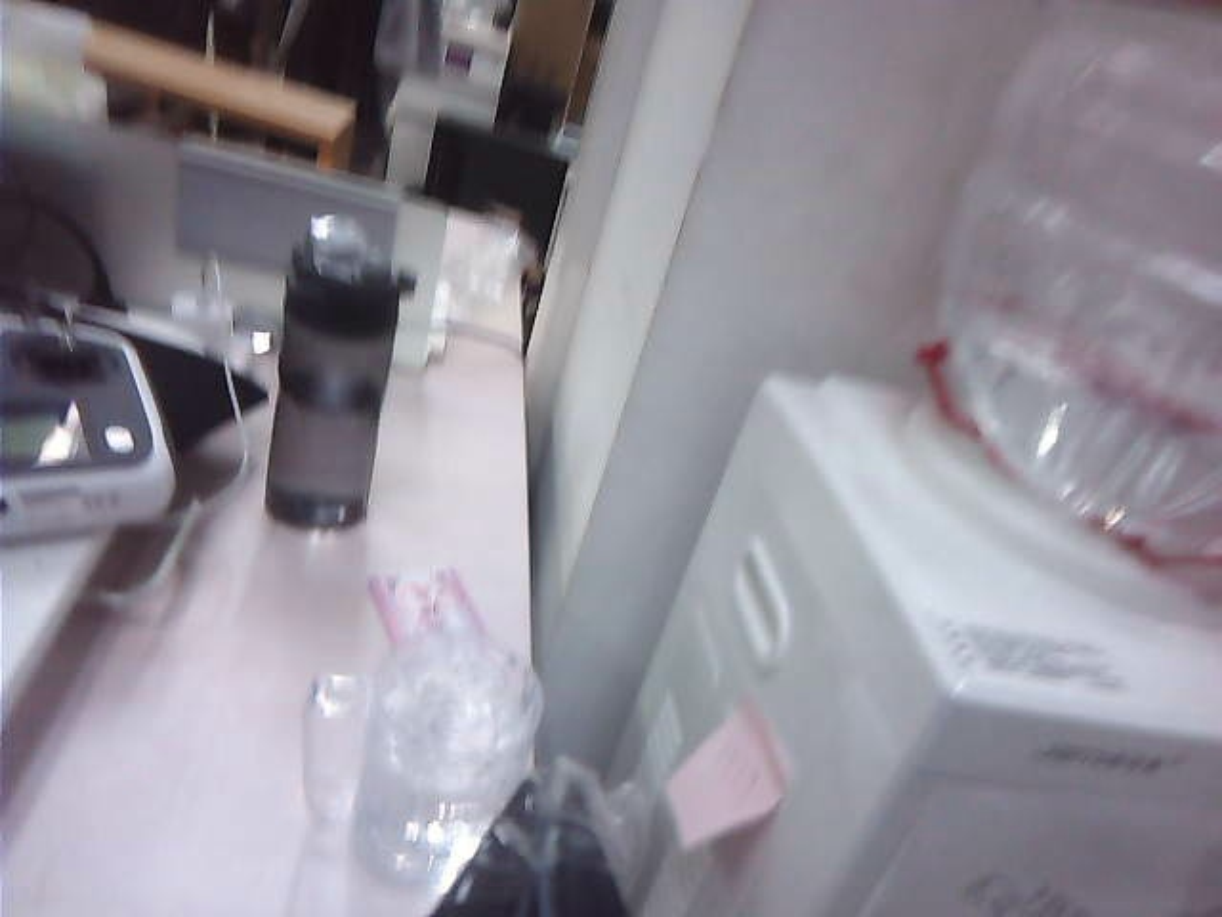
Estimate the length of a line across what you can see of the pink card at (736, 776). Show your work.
True span ≈ 7.2 cm
Edges: (679, 835), (774, 739)
Span in the image = √((774 - 679)² + (835 - 739)²) = 135 px
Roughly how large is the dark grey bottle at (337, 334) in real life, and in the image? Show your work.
True span ≈ 20.7 cm
Edges: (301, 524), (358, 229)
Span in the image = √((358 - 301)² + (524 - 229)²) = 300 px
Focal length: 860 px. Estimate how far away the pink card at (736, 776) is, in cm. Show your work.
Depth = focal length × true span / span in the image = 860 × 7.2 / 135 = 45.9 cm
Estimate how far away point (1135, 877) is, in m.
0.385
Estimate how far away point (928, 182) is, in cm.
51.4
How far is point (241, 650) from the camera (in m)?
0.504
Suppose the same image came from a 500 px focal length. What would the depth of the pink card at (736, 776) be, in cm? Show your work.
Depth = focal length × true span / span in the image = 500 × 7.2 / 135 = 26.7 cm
